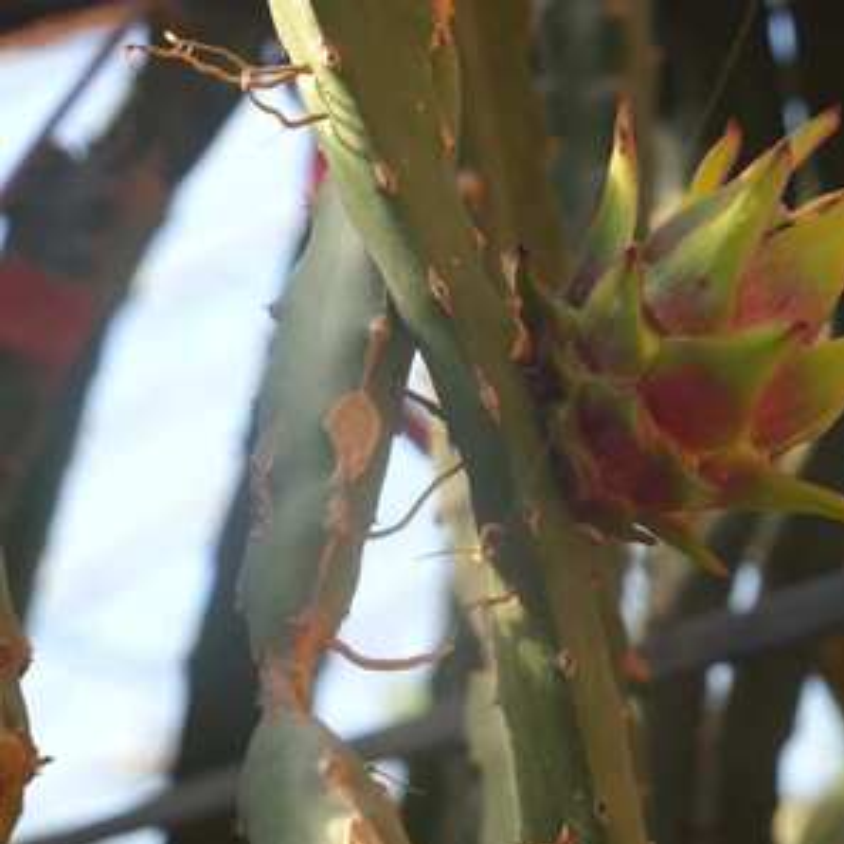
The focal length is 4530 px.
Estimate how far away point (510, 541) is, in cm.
66.2
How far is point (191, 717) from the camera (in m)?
0.992
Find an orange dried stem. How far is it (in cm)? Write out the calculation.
Location: (234, 72)
Edges: (129, 46), (325, 115)
Size in pixels = √((325 − 129)² + (115 − 46)²) = 208 px
Real size ≈ 4.6 cm
Depth = focal length × real size / size in pixels = 4530 × 4.6 / 208 = 100.2 cm
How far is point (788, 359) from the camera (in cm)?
67.2
